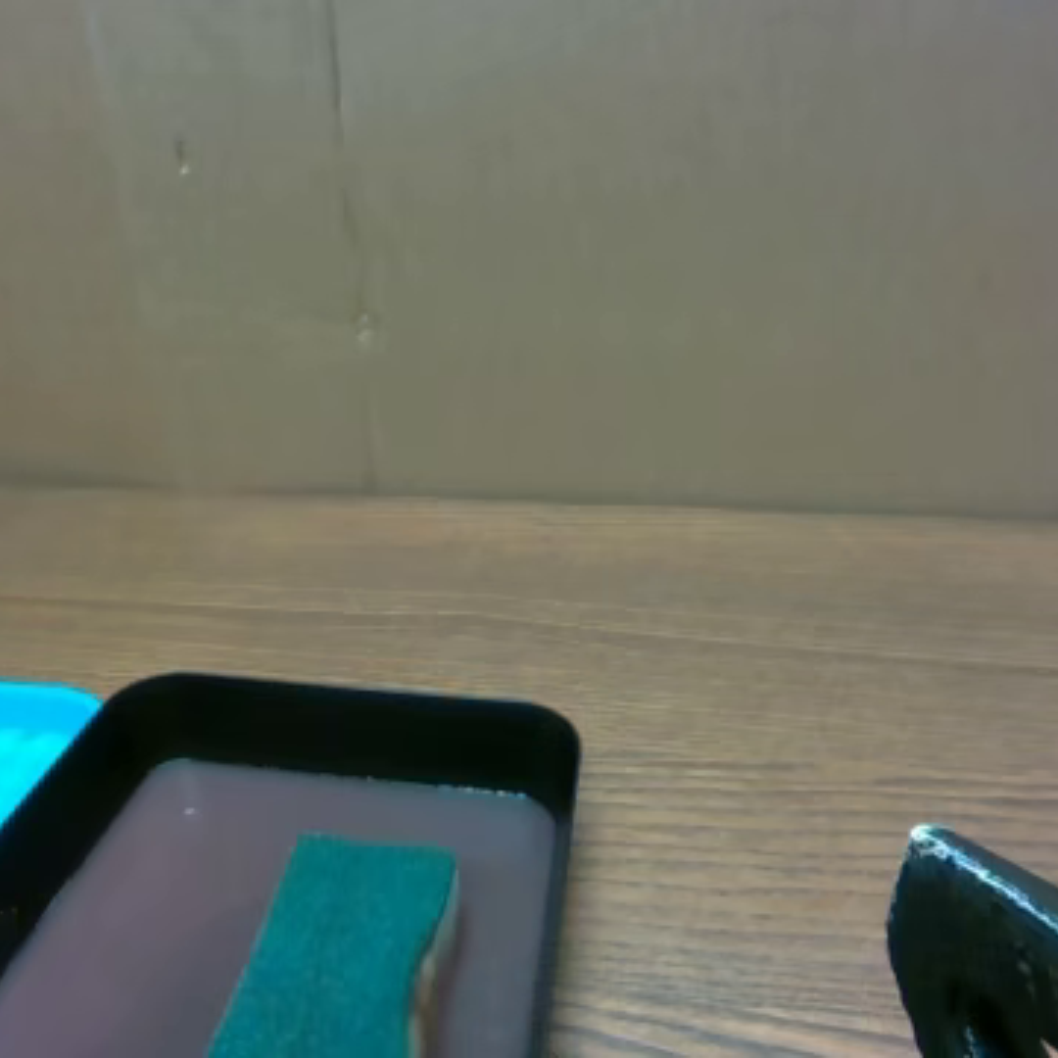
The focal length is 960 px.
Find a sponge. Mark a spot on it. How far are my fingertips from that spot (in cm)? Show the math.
Where the fingertips would meet: pixel (427, 875), depth ≈ 9.5 cm
Sponge: pixel (330, 1000), depth ≈ 25.6 cm
Forward = object depth - fingertip depth = 25.6 - 9.5 = 16.1 cm
Right of the fingertips ≈ -2.6 cm
Down from the fingertips ≈ 9.4 cm
Total distance = √(forward² + right² + down²) = √(16.1² + (-2.6)² + 9.4²) = 18.8 cm
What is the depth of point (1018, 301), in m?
0.52
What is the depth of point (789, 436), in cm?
58.2
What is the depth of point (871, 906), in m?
0.32
